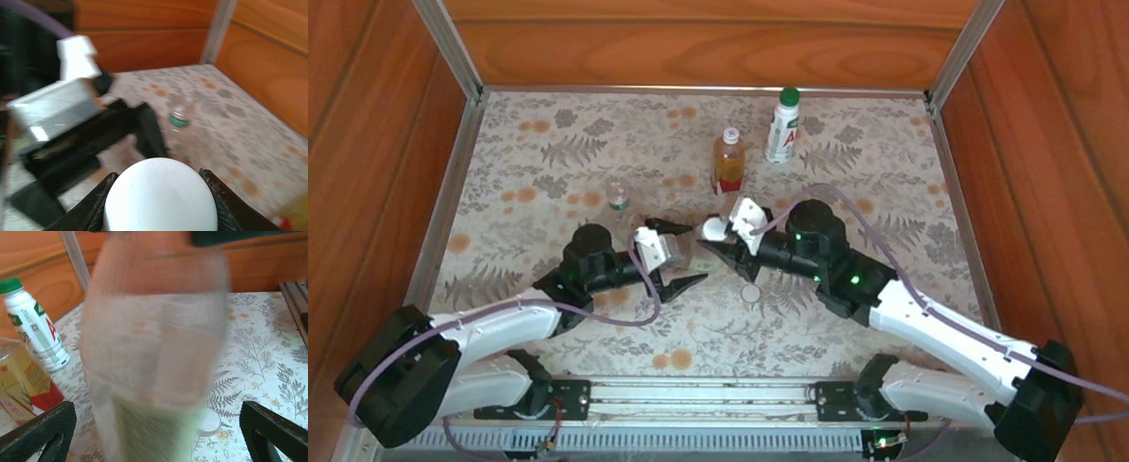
Query: Estimate how far from the lens pixel (x=0, y=350) is. Give it in cm.
Result: Depth: 23.2cm.
Query: From the camera, how far is pixel (x=273, y=305), in cm?
Result: Roughly 49.2cm from the viewpoint.
Query: Find which of pixel (x=270, y=435) and pixel (x=62, y=389) lies farther from the camera.
Result: It would be pixel (x=62, y=389).
Query: How far away from the viewer does pixel (x=224, y=448) sit, in cm?
Result: Estimated at 23.6cm.
Query: So how far away from us is pixel (x=292, y=394) in this picture, in cm?
Result: About 28.0cm from the camera.
Query: Compute the depth of pixel (x=295, y=397) in camera coordinates. Give it in cm.
Result: I'd say 27.4cm.
